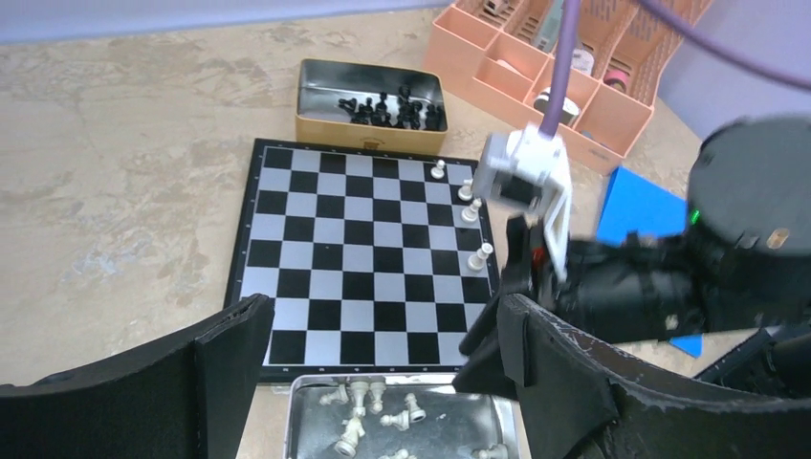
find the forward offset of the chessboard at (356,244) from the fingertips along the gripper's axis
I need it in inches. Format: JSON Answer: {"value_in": 8.2}
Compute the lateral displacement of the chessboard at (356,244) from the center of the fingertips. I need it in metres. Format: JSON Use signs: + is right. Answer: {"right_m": -0.051}
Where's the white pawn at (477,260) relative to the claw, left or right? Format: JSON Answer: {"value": "right"}
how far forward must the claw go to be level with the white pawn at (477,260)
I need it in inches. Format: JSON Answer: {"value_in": 7.9}
